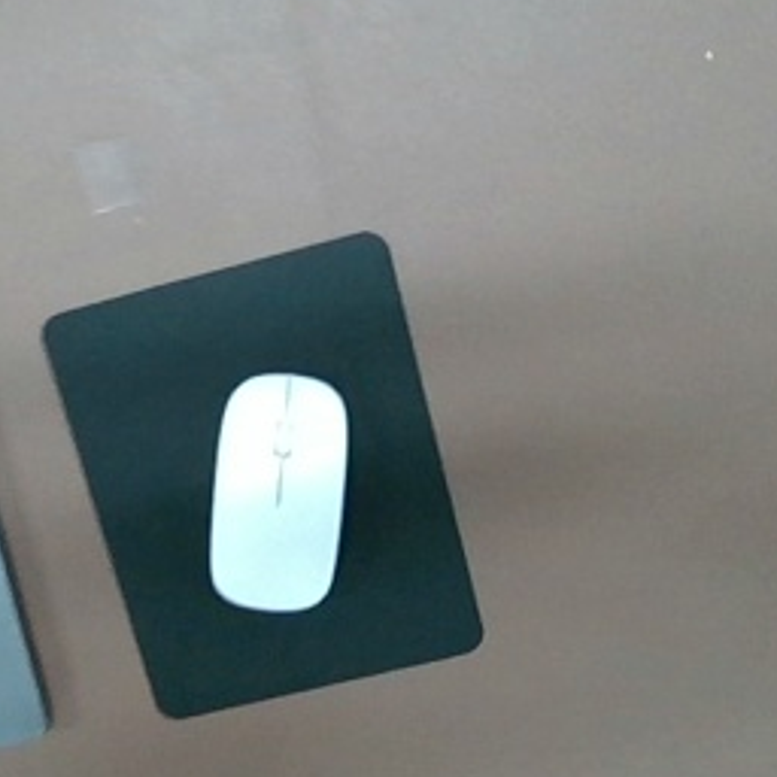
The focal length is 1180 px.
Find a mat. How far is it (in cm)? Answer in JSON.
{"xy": [150, 563], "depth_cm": 56.5}
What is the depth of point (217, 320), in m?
0.538
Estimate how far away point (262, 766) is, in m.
0.585
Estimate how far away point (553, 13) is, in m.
0.504
